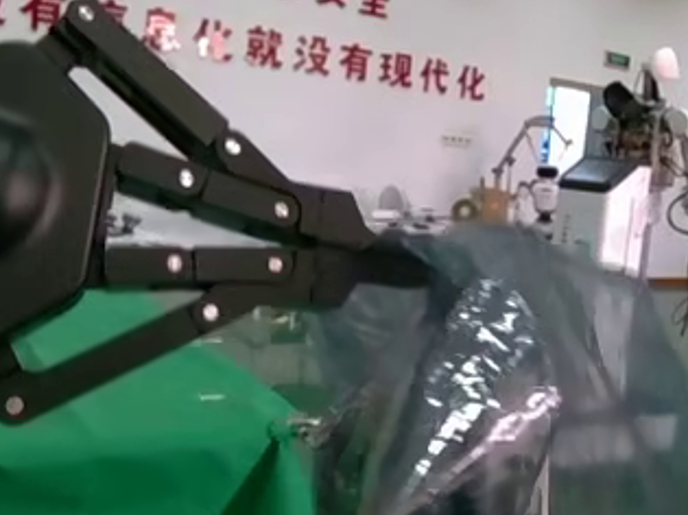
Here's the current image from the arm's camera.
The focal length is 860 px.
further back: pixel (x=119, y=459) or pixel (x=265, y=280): pixel (x=119, y=459)
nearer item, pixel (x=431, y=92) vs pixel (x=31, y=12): pixel (x=31, y=12)
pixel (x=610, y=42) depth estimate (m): 6.59
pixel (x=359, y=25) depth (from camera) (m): 5.89
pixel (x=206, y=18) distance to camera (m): 5.51
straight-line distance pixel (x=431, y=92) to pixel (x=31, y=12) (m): 2.63
